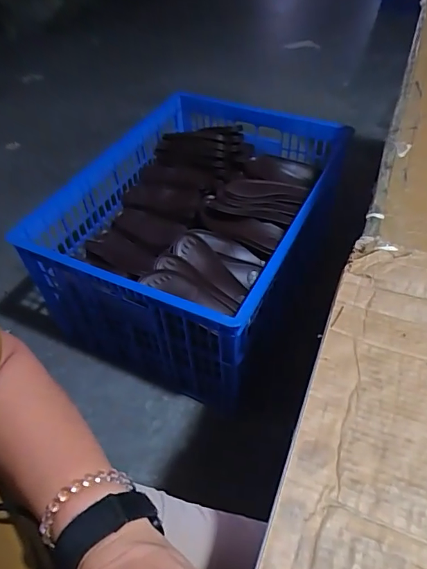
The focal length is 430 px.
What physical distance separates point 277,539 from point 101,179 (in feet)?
3.88

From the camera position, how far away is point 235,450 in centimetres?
112.1

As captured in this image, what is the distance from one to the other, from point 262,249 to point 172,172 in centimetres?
47.6

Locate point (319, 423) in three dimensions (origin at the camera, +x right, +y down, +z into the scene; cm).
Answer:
(8.3, 10.9, 33.6)

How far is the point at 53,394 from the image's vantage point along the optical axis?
0.35 metres

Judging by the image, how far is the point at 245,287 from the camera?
1058 mm

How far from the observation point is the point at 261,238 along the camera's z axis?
109.9cm

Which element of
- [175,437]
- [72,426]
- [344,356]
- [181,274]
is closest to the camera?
[72,426]

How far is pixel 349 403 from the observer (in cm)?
34.6

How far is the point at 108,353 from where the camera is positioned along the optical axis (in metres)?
1.24

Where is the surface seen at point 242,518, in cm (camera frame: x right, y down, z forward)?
(2.9, 23.2, 42.5)

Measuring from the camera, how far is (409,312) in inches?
15.72

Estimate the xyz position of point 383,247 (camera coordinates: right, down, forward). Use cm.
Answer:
(17.1, -3.8, 43.5)

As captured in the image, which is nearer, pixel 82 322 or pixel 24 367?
pixel 24 367

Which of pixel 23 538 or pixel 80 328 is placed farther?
pixel 80 328

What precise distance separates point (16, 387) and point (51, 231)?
0.88 metres

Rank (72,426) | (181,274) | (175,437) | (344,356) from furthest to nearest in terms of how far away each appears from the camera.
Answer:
1. (175,437)
2. (181,274)
3. (344,356)
4. (72,426)

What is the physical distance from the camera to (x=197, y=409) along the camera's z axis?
46.55 inches

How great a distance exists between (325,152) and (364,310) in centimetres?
110.6

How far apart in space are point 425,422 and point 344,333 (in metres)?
0.10

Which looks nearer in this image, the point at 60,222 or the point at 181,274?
the point at 181,274

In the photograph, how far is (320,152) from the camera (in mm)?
1409

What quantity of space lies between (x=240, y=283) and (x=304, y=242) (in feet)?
0.63
